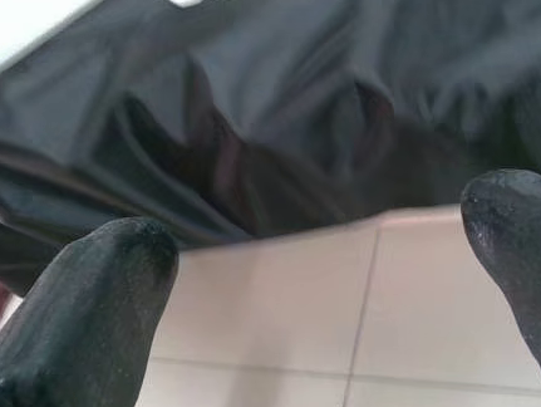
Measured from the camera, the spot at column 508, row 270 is 3.4in away.
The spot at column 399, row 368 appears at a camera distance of 35.5in.
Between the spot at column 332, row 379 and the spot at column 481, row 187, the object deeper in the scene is the spot at column 332, row 379.
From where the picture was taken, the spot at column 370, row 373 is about 35.7in away.
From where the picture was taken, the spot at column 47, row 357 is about 2.5in away.
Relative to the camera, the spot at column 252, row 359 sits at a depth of 38.3in.
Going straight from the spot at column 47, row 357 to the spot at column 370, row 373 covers 35.7in.
